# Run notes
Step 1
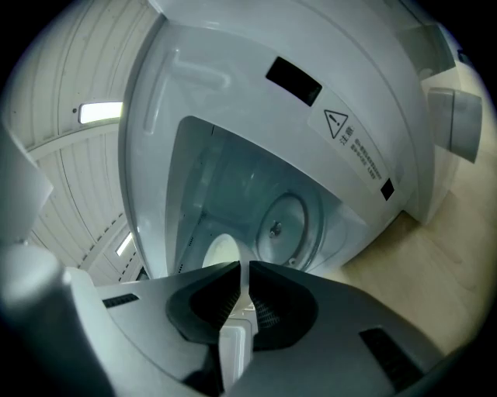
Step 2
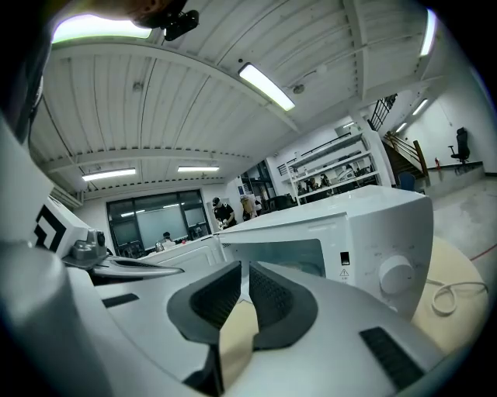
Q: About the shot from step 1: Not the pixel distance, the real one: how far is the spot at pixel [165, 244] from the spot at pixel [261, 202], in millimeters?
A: Estimated: 300 millimetres.
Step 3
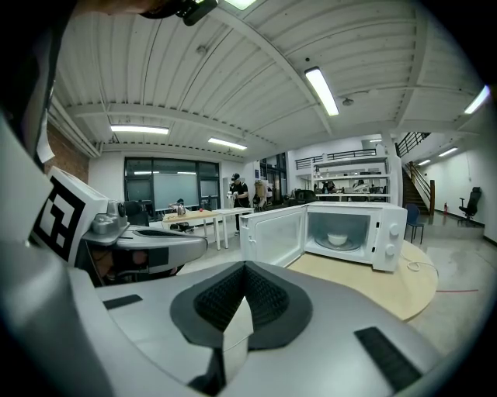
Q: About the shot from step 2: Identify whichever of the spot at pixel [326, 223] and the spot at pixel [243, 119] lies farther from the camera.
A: The more distant is the spot at pixel [243, 119].
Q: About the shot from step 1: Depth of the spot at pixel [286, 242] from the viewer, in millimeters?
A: I'd say 216 millimetres.
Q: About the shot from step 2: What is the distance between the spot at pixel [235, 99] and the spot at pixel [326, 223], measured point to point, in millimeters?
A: My estimate is 2393 millimetres.
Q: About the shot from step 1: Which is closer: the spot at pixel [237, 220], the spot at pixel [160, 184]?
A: The spot at pixel [160, 184] is closest.
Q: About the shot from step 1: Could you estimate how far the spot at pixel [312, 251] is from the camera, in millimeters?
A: 153 millimetres.
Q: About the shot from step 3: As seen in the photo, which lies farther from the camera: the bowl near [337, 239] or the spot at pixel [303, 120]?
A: The spot at pixel [303, 120] is deeper.
